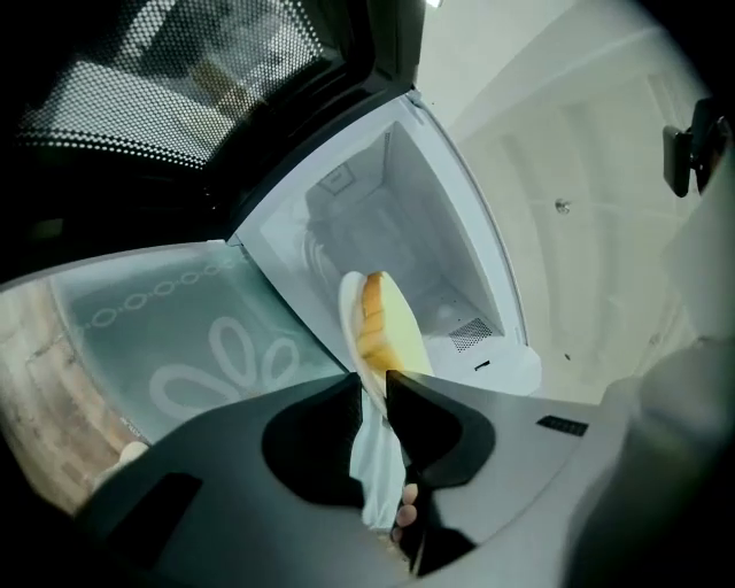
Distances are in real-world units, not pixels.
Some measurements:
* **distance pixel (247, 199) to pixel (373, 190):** 29 cm
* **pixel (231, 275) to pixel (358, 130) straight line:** 19 cm
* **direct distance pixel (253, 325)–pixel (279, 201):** 13 cm
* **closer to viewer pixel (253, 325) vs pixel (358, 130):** Pixel (358, 130)
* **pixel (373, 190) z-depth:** 36 cm
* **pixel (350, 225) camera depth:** 39 cm
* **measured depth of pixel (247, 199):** 13 cm
